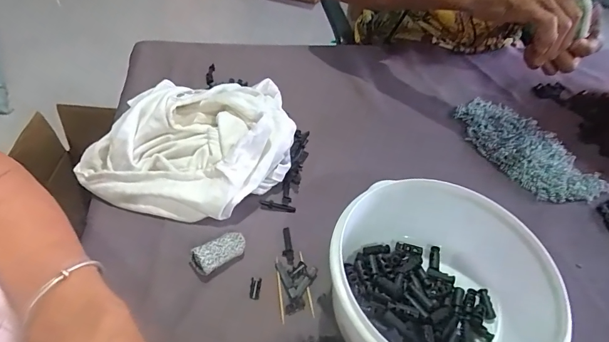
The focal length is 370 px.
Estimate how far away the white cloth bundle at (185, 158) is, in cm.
38.9
